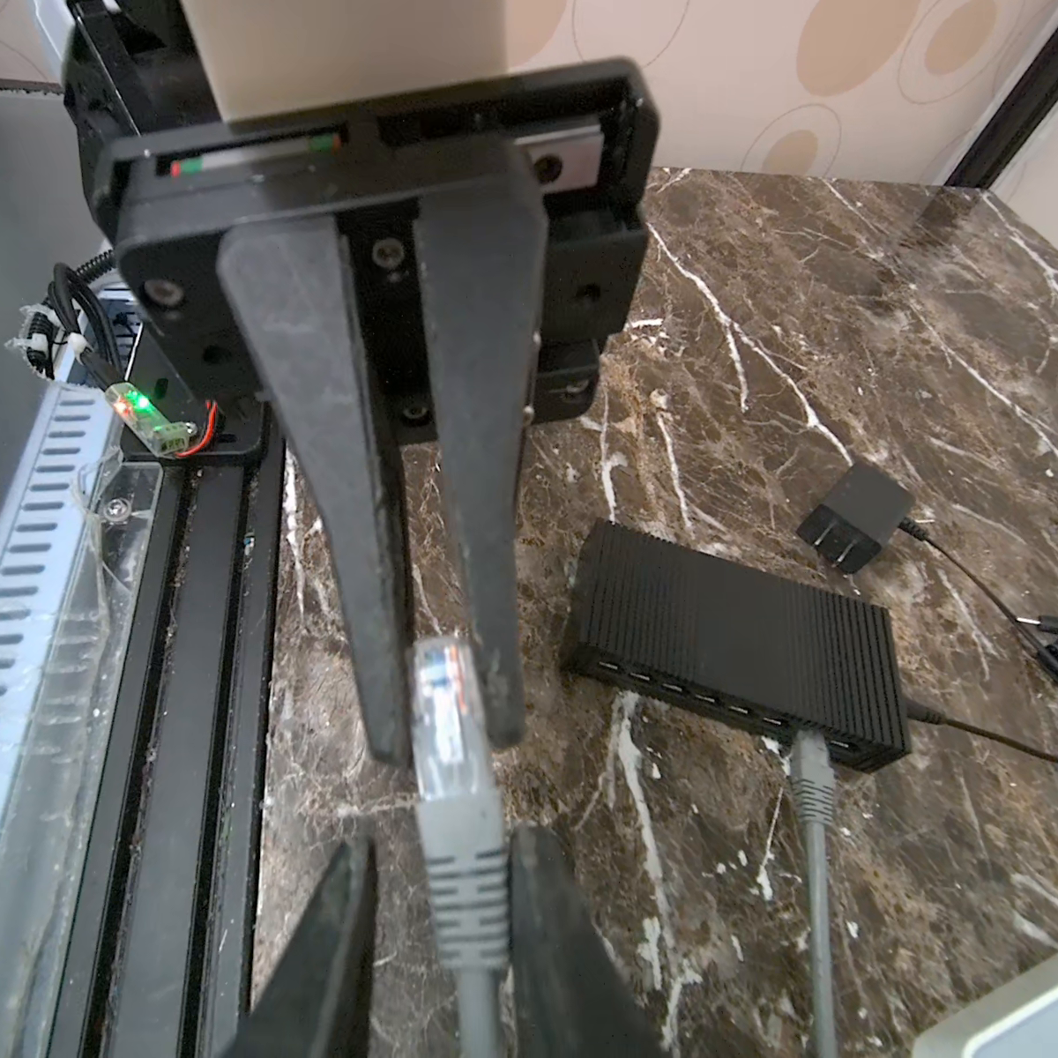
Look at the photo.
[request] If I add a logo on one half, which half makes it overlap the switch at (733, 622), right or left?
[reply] Right.
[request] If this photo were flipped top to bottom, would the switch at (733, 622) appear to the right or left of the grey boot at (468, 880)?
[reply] Right.
